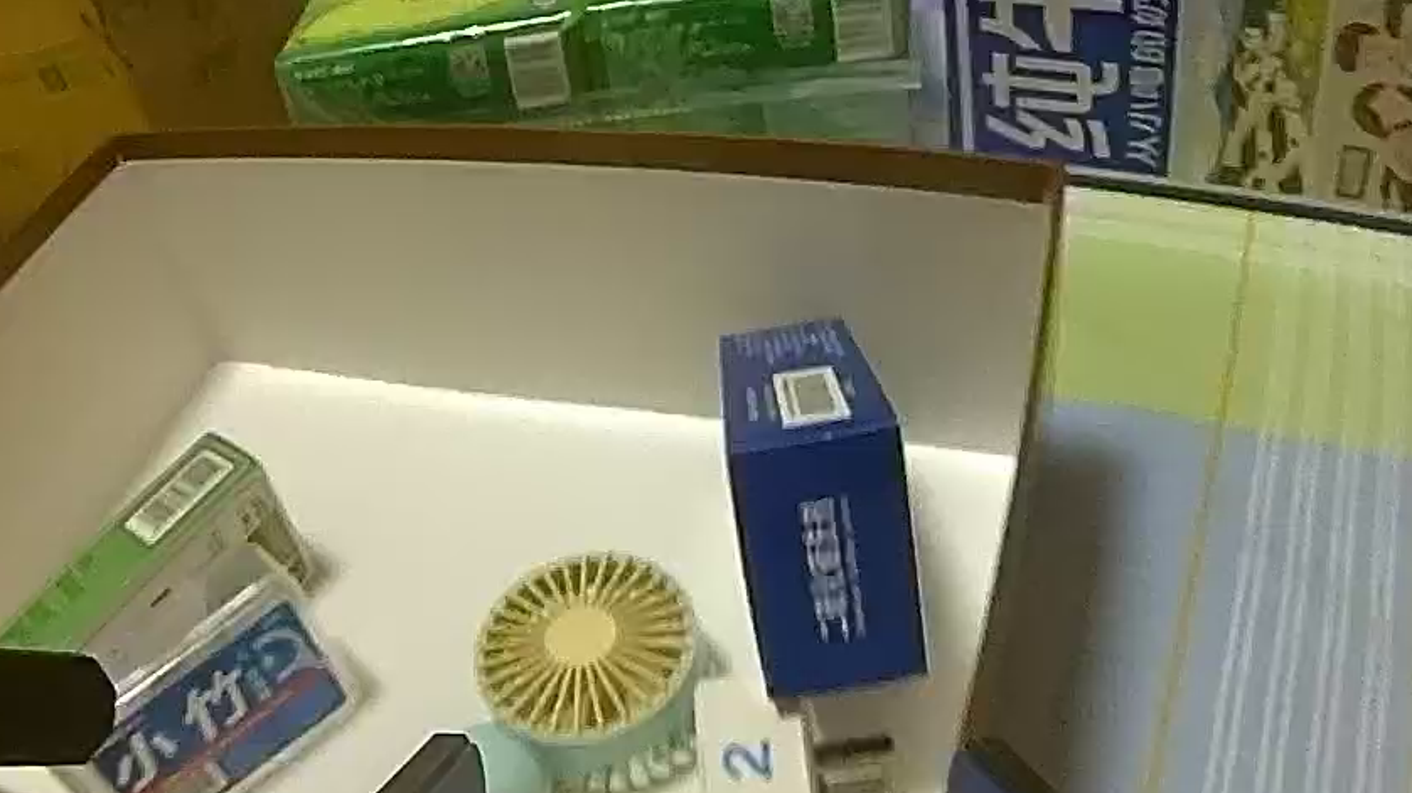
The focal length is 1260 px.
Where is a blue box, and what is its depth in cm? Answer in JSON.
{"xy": [818, 455], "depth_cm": 27.7}
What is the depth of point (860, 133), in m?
0.522
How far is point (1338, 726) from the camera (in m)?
0.327
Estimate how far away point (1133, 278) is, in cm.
47.5
